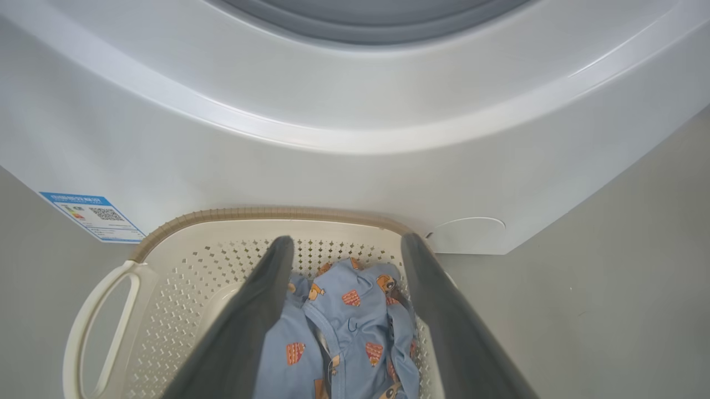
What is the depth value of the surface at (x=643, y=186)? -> 62.4 centimetres
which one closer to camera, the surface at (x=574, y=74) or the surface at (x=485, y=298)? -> the surface at (x=574, y=74)
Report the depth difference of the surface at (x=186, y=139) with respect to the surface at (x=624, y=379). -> -15.4 centimetres
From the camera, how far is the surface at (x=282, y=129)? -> 21.9 centimetres
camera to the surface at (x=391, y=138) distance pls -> 23.1 centimetres
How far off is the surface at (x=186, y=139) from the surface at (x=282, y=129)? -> 7.3 centimetres
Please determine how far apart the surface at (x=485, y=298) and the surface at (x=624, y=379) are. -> 22.1 centimetres
